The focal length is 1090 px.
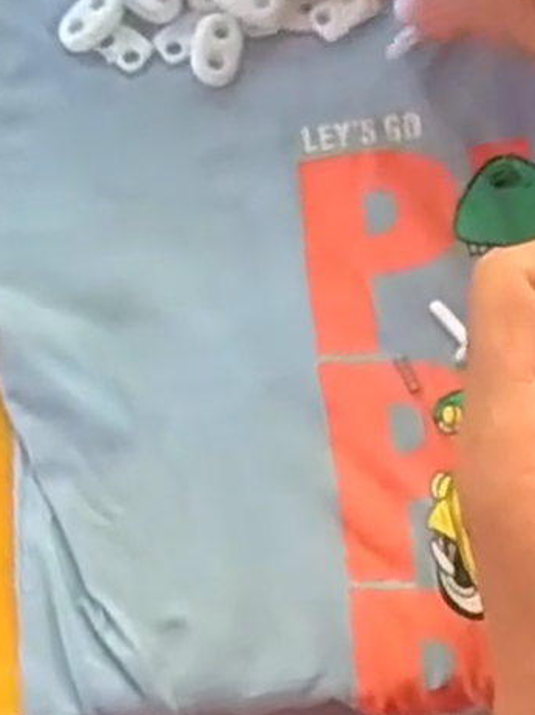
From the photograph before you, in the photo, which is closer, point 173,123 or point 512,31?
point 512,31

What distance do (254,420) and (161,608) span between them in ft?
0.186

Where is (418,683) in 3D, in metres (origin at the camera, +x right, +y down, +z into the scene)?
(0.040, 0.085, 0.283)

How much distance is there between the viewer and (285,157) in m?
0.330

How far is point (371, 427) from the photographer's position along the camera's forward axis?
0.299 m

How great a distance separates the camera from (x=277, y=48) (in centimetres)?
34.1

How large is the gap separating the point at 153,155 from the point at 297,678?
0.158m

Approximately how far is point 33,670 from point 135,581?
0.035 meters

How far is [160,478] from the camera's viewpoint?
0.999 ft

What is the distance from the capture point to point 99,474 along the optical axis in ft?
1.003

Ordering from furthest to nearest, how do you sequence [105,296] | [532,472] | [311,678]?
[105,296], [311,678], [532,472]

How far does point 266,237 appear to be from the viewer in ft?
1.050

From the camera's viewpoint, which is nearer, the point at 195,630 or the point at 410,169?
the point at 195,630

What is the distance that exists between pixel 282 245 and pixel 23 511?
10.4cm

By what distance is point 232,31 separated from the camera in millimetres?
339

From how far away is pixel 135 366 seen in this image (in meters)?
0.311

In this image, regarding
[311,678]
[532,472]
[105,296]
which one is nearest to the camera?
[532,472]

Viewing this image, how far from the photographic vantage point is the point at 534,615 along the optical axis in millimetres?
225

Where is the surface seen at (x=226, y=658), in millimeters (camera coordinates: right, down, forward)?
(-11, 80, 289)

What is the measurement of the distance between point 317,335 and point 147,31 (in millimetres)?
115

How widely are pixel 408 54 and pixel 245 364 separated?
0.110m

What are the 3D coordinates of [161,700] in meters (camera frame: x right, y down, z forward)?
(-0.028, 0.090, 0.288)
